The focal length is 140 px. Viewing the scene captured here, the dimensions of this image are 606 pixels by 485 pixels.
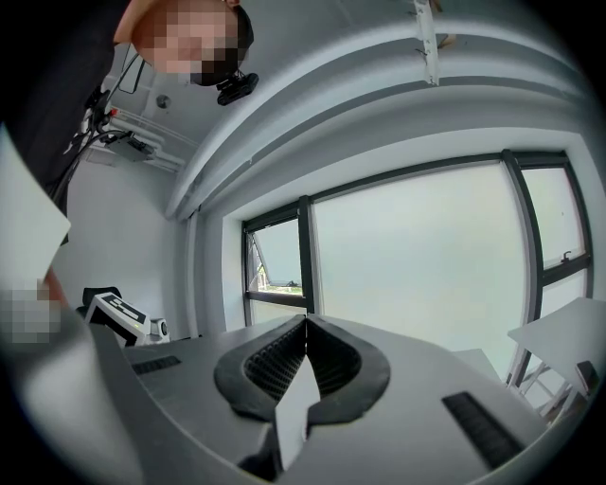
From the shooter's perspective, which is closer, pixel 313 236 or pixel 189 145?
pixel 313 236

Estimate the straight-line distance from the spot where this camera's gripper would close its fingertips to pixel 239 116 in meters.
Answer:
0.948

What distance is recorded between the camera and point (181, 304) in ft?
5.370

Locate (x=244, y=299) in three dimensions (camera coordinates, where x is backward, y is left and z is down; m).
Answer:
(-1.541, 0.698, 0.647)

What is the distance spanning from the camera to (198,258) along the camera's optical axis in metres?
1.743

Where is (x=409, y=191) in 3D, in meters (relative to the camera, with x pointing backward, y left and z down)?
(-0.814, -0.710, -0.356)

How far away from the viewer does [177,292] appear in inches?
64.29

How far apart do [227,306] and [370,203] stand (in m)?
1.668

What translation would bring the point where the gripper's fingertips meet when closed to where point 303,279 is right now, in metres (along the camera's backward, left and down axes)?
(-1.009, 0.002, 0.229)

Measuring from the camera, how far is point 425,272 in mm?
732

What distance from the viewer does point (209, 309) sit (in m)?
1.554

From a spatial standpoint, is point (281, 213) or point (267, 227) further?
point (267, 227)

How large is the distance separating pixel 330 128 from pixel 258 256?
1485mm

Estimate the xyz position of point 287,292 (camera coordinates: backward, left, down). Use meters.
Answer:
(-1.474, 0.183, 0.509)

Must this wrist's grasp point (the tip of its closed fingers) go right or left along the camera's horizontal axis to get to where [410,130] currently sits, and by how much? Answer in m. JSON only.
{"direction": "right", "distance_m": 0.561}

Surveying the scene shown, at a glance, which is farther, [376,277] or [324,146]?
[376,277]

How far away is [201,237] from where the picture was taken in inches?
70.67

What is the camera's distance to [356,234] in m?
1.006

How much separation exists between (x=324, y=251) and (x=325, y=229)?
0.578 ft

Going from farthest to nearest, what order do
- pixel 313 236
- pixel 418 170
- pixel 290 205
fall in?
1. pixel 290 205
2. pixel 313 236
3. pixel 418 170

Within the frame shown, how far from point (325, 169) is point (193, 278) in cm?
200.1

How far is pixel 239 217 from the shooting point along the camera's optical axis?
1.531 metres

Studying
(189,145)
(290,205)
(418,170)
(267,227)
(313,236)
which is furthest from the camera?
(189,145)

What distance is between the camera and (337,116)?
2.187 feet

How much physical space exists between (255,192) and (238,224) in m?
0.615

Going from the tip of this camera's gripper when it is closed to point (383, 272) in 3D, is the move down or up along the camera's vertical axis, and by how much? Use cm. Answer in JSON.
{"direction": "down", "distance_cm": 13.5}

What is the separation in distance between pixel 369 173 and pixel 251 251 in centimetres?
145.5
